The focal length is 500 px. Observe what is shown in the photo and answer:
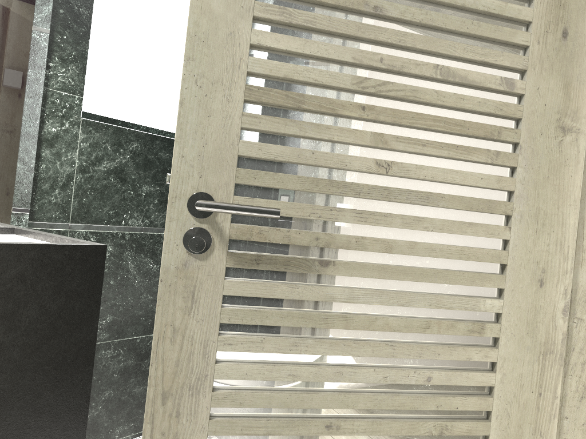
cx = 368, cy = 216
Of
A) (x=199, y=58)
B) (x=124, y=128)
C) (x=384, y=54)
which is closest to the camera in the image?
(x=199, y=58)

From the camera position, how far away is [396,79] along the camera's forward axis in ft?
4.19

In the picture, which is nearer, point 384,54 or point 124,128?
point 384,54

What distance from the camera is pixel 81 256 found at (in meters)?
1.63

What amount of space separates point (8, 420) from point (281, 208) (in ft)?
3.64

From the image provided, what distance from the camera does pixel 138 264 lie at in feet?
8.12

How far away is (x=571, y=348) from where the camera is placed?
4.61ft

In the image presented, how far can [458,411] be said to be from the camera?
1.33m

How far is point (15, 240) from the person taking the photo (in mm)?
1863

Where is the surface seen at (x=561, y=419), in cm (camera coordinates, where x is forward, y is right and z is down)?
(141, 54, 57)

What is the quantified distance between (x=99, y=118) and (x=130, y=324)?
3.35ft

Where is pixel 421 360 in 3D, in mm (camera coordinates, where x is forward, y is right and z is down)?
(1306, 139, 380)

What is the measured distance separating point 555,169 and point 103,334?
2129mm

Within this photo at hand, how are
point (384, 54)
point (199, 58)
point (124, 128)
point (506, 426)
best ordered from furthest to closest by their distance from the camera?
point (124, 128), point (506, 426), point (384, 54), point (199, 58)

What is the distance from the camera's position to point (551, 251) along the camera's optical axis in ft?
4.50

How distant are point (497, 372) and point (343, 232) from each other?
0.56m

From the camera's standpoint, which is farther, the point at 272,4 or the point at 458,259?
the point at 458,259

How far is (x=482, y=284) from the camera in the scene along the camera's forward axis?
1.32 meters

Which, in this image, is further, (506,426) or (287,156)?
(506,426)

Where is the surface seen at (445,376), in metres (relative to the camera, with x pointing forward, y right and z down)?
(1.30, 0.20, 0.42)

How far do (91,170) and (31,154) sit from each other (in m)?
0.27

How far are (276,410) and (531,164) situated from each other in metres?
0.91

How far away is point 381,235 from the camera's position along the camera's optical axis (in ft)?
4.18
